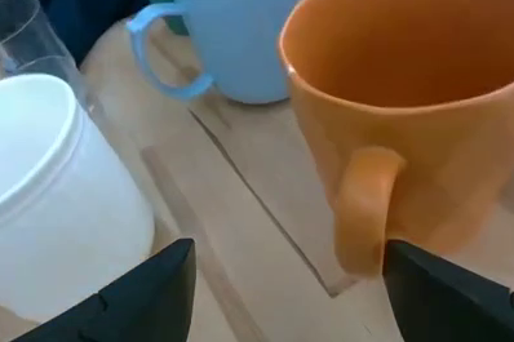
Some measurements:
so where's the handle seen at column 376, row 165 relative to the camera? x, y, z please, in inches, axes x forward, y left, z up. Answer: (4.6, -1.3, 0.2)
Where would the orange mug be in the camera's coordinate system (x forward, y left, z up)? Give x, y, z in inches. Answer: (6.8, -2.7, 2.3)
